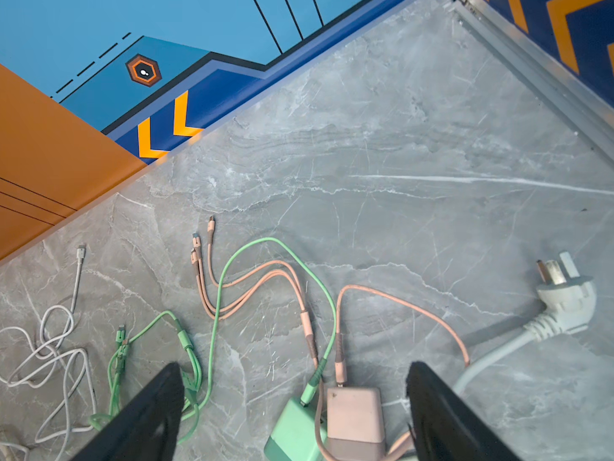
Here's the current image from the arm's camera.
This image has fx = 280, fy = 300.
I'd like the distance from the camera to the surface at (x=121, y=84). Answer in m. Estimated at 0.407 m.
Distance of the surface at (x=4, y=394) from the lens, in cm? 43.9 cm from the camera.
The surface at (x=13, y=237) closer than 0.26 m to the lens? no
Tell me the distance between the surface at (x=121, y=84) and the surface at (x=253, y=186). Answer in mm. Roughly 256 mm in a straight line.
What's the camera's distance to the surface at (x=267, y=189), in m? About 0.375 m from the camera.
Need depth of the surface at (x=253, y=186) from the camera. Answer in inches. It's about 15.2 in away.
